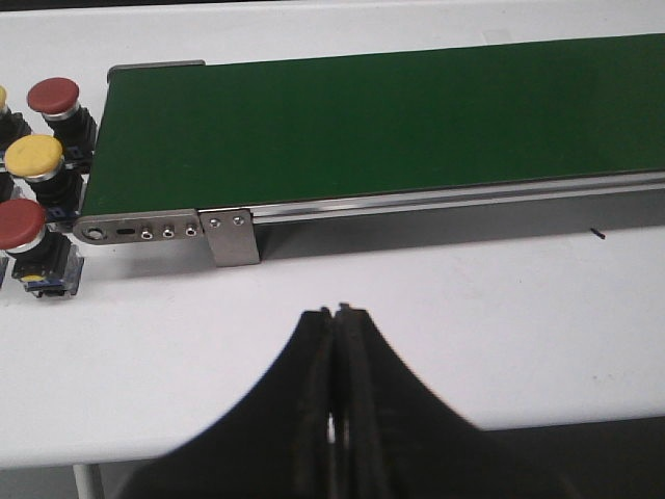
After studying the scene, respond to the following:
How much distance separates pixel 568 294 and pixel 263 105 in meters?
0.273

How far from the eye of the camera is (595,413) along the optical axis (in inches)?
13.13

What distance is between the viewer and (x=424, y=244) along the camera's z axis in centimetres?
40.9

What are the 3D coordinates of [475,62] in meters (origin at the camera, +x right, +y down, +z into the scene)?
(0.119, -0.137, 0.429)

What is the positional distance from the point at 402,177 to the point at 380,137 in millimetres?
41

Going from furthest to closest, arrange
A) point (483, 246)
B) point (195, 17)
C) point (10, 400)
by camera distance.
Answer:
point (195, 17), point (483, 246), point (10, 400)

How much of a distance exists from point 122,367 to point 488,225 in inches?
11.71

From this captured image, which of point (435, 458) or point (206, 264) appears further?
point (206, 264)

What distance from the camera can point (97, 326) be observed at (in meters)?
0.367

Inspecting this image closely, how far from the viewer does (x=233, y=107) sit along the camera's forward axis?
0.397m

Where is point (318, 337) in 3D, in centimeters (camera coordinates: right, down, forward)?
(-0.3, 2.2, 10.1)

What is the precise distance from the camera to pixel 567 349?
0.358 meters

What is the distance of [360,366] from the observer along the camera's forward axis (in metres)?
0.090

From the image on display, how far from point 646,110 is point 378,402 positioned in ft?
1.352

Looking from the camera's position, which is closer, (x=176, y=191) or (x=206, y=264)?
(x=176, y=191)

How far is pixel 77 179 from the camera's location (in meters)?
0.403

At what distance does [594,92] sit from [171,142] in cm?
33.1

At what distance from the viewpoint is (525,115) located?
39.2 cm

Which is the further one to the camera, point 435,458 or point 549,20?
point 549,20

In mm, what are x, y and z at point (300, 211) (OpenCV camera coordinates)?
(-22, -10, 350)

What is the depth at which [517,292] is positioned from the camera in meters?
0.385

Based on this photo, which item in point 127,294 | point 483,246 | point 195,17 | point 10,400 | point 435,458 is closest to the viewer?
point 435,458

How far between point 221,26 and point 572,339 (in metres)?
0.475
